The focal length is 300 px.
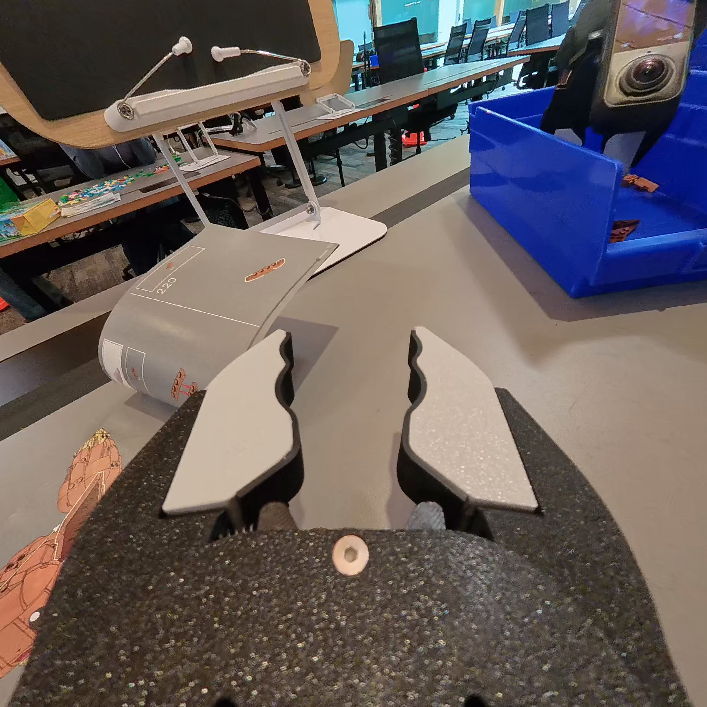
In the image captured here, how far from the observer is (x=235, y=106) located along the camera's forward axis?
0.311 metres

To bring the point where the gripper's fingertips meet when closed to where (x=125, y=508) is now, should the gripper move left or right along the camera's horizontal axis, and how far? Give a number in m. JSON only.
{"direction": "left", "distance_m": 0.046}

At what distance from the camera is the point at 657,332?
212 mm

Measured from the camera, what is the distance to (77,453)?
205 mm

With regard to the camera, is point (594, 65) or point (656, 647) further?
point (594, 65)

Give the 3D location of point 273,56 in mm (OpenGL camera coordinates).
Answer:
(-85, 316, -316)

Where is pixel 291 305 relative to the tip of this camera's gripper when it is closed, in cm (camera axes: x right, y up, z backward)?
(-6.2, 3.9, -15.8)

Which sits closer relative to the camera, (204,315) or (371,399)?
(204,315)

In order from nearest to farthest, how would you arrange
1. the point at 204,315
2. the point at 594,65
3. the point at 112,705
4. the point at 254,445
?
the point at 112,705, the point at 254,445, the point at 204,315, the point at 594,65

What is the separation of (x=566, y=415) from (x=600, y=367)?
51 mm

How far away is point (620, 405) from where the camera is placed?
0.179 meters

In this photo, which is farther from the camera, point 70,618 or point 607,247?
point 607,247

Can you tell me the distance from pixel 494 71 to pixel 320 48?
2.643m

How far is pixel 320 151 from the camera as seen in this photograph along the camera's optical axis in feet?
5.324

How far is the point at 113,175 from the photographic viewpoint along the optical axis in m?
1.596

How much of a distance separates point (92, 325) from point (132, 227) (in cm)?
131.9

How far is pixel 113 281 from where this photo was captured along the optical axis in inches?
92.11

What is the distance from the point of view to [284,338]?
0.117 m

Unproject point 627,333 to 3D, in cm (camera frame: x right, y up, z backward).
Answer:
(20.0, 1.5, -21.6)

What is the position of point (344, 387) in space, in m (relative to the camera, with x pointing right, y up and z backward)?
(-0.006, -0.025, -0.219)

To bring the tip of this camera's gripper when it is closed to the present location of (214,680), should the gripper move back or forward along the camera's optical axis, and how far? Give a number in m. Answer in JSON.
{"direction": "back", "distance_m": 0.106}

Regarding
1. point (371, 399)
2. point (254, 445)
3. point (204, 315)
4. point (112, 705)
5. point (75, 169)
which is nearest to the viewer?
point (112, 705)

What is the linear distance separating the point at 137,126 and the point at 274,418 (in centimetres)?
33.9

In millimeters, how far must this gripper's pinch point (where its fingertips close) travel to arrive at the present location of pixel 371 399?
78

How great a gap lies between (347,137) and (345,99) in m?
0.175

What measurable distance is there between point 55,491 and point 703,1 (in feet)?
1.628

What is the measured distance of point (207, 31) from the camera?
0.280 meters
